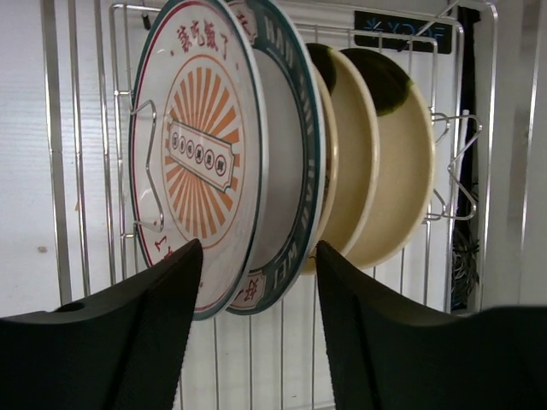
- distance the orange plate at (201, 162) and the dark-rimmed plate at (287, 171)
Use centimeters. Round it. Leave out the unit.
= 6
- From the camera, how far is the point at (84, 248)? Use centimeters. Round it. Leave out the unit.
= 28
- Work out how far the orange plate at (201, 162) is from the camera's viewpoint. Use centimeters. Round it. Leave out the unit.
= 19
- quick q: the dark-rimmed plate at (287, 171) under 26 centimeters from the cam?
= yes
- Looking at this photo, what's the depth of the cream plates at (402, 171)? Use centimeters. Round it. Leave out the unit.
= 20
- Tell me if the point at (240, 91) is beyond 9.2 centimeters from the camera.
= yes
